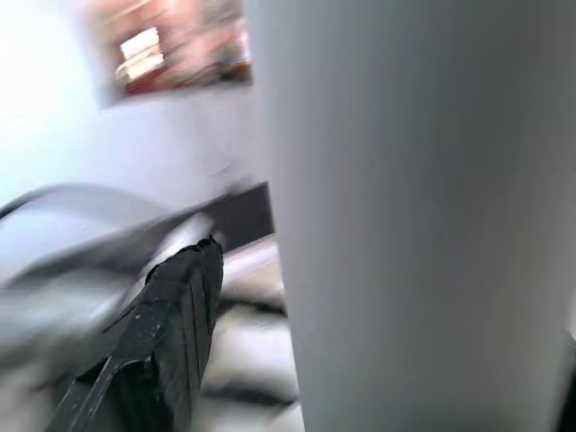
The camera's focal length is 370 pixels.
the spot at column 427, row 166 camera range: 39 mm
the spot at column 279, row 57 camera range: 45 mm
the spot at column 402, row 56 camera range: 36 mm
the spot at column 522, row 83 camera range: 36 mm
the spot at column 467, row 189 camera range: 40 mm
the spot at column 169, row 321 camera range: 66 mm
